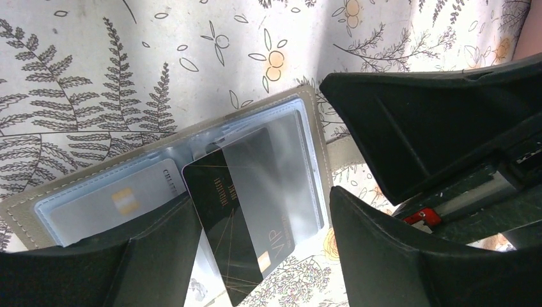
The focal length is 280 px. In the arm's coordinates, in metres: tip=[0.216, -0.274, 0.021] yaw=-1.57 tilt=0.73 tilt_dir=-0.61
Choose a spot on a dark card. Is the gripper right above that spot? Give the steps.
Dark card: pixel (240, 212)
Going straight down, the gripper lands at: (261, 185)
Error right in the picture: about -0.015 m
Error up in the picture: about -0.012 m
Picture right, in the arm's axes = (cos(yaw), sin(yaw)) = (cos(-1.57), sin(-1.57)) = (0.001, -1.000)
Picture up, in the arm's axes = (-sin(yaw), cos(yaw)) = (1.000, 0.001)
Move = error right * picture right + error up * picture up = -0.015 * (0.001, -1.000) + (-0.012) * (1.000, 0.001) = (-0.012, 0.015) m
Target = tip + move = (0.216, -0.274) + (-0.012, 0.015) = (0.204, -0.259) m
Distance to move = sqrt((-0.012)^2 + 0.015^2) = 0.019 m
Lined up (within 0.02 m)? 0.019 < 0.02, so yes
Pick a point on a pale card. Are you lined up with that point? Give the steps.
Pale card: pixel (122, 201)
Going straight down, the gripper lands at: (261, 185)
Error right in the picture: about -0.070 m
Error up in the picture: about 0.002 m
Picture right, in the arm's axes = (cos(yaw), sin(yaw)) = (cos(-1.57), sin(-1.57)) = (0.001, -1.000)
Picture up, in the arm's axes = (-sin(yaw), cos(yaw)) = (1.000, 0.001)
Move = error right * picture right + error up * picture up = -0.070 * (0.001, -1.000) + 0.002 * (1.000, 0.001) = (0.002, 0.070) m
Target = tip + move = (0.216, -0.274) + (0.002, 0.070) = (0.218, -0.204) m
Distance to move = sqrt(0.002^2 + 0.070^2) = 0.070 m
Lined up (within 0.02 m)? 0.070 >= 0.02, so no
